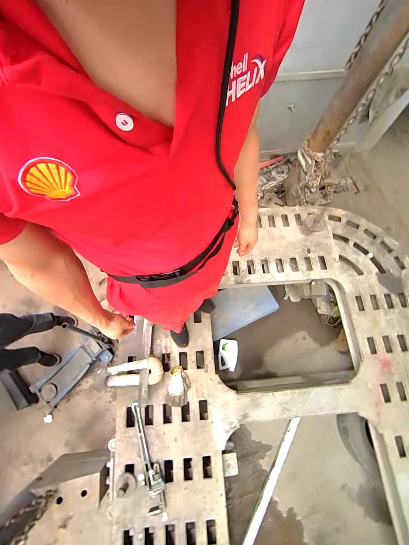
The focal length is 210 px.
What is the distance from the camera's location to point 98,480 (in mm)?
1158

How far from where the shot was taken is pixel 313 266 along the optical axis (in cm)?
153.4

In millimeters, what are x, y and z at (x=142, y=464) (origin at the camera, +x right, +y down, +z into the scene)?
(-349, 1079, 1155)

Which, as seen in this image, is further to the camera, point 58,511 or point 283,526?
point 283,526

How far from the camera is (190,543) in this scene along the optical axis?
109.4 centimetres

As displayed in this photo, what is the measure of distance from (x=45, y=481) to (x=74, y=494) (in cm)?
17.1

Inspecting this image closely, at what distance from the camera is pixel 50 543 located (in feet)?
4.478

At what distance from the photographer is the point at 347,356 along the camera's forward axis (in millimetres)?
1809

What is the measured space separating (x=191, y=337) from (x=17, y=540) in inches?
44.79

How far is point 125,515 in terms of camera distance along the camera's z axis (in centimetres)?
108.4

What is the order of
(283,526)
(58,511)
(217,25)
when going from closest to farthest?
(217,25) < (58,511) < (283,526)

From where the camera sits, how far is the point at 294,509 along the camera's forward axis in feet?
4.913

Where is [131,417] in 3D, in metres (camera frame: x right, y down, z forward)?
(-0.436, 0.865, 1.225)

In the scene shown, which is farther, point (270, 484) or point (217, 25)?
point (270, 484)

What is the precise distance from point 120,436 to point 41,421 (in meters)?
0.909

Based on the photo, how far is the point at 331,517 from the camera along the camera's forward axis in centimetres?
144.7

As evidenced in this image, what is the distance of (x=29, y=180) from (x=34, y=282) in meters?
0.270

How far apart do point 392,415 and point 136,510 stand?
5.140 feet

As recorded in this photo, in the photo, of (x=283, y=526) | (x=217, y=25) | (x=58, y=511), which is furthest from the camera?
(x=283, y=526)

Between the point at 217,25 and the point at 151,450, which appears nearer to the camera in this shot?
the point at 217,25

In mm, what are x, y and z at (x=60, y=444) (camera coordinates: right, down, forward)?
(-1110, 1328, 1585)

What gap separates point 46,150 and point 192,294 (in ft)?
1.375

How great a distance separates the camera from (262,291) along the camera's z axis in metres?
1.896
